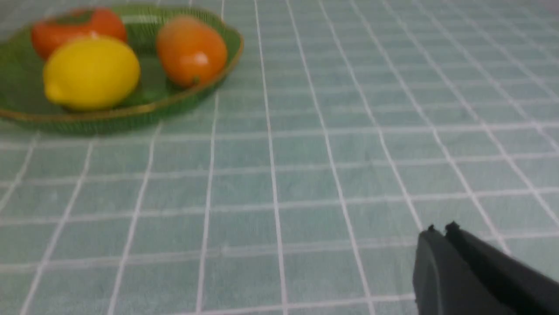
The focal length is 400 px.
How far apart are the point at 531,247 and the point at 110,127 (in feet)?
1.056

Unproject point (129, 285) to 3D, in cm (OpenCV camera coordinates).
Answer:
(-9.3, 7.1, 23.4)

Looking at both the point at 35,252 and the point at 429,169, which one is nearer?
the point at 35,252

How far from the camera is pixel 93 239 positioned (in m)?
0.257

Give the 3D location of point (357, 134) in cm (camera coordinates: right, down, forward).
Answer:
(6.0, -2.6, 33.9)

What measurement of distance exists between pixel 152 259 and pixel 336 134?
17.7cm

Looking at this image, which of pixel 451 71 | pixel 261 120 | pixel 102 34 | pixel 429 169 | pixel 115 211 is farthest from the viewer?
pixel 451 71

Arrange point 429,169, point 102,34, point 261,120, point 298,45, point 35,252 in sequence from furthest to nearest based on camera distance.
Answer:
point 298,45
point 102,34
point 261,120
point 429,169
point 35,252

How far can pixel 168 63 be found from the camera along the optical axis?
36.9 centimetres

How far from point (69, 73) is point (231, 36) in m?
0.157

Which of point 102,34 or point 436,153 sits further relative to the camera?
point 102,34

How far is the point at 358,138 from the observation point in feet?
1.099

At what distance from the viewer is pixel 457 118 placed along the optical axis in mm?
358

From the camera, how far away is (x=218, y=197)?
28.5 cm

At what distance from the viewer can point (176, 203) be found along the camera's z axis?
28.0 cm

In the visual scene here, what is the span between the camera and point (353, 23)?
50.2 centimetres

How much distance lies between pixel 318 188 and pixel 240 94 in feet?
0.463

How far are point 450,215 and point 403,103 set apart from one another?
0.442 feet

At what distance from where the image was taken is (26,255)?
0.248m

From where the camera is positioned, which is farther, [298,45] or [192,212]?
[298,45]

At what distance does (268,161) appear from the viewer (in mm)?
313

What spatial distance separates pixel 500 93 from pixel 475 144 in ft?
0.306

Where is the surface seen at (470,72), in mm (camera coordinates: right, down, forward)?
(190, -96, 416)
